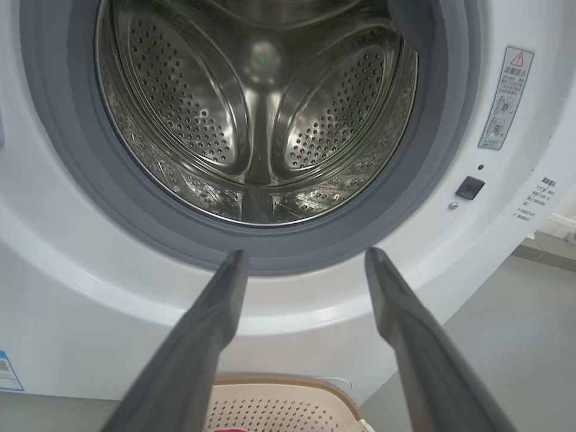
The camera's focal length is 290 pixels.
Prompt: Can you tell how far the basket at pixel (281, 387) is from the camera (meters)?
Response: Approximately 0.41 m.

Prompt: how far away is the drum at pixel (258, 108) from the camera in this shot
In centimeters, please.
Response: 58 cm, roughly.

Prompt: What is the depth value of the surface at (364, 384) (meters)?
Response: It's roughly 0.46 m from the lens.

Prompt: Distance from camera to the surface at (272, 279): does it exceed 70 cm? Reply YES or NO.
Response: NO

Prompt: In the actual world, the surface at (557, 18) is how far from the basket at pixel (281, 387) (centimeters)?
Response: Looks like 49 cm.

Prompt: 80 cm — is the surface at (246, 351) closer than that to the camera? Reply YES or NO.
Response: YES

